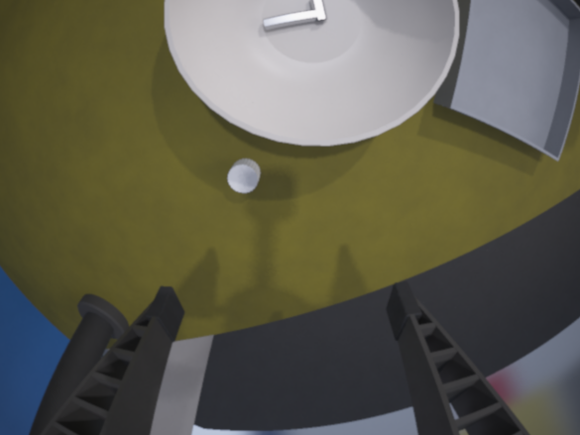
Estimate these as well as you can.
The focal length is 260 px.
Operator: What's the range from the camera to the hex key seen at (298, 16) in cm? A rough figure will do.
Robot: Around 13 centimetres.
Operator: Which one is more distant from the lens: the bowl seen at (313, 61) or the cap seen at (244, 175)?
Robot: It's the cap.
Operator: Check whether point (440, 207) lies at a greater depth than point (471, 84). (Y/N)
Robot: Y.
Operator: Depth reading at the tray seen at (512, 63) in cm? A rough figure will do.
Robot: It's about 13 centimetres away.
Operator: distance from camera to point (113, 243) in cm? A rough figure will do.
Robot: Its depth is about 24 centimetres.
